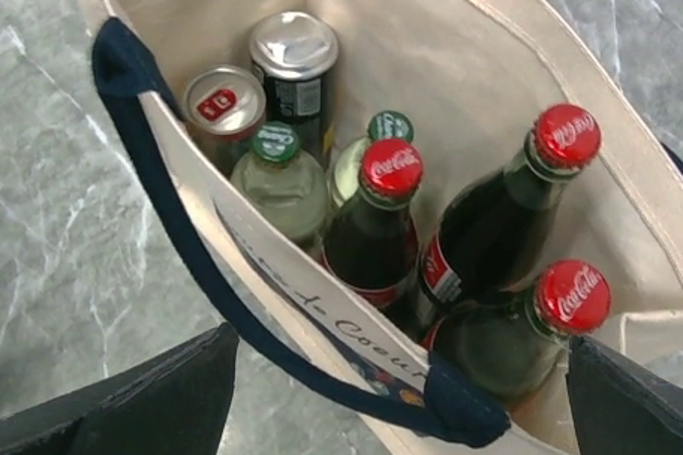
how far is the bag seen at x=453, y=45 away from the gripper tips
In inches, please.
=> Looks like 9.6 in.
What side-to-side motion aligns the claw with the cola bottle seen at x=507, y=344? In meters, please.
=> Looks like 0.043 m right.
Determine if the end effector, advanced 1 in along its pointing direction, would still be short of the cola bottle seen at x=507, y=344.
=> Yes.
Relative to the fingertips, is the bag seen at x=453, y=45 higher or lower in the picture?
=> In the picture, the bag seen at x=453, y=45 appears higher than the fingertips.
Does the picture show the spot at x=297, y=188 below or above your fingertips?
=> In the picture, the spot at x=297, y=188 is above the fingertips.
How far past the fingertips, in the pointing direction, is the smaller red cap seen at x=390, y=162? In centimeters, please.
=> 11.6 cm along the approach axis.
